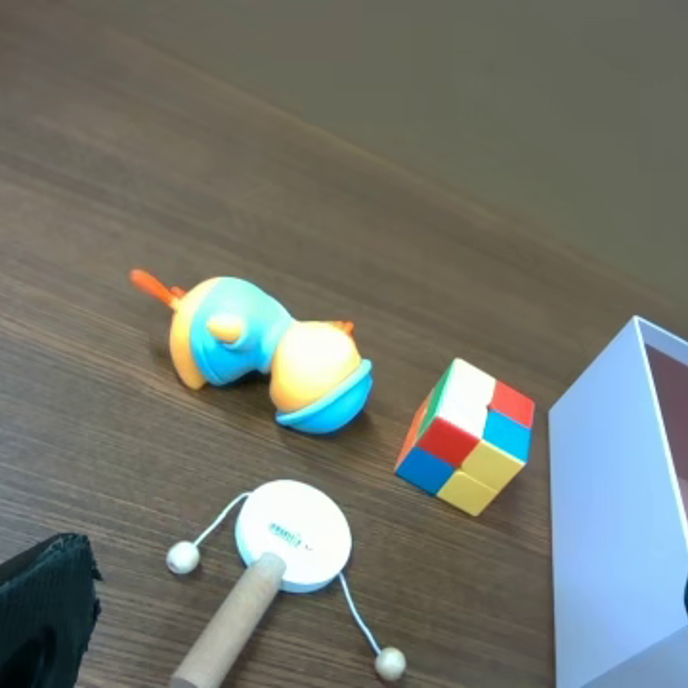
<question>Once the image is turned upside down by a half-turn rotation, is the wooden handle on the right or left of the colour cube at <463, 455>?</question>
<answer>Right.</answer>
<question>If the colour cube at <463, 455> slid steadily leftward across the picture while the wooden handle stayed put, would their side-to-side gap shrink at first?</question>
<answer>Yes.</answer>
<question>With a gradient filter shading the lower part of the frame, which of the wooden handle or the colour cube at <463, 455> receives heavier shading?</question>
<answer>The wooden handle.</answer>
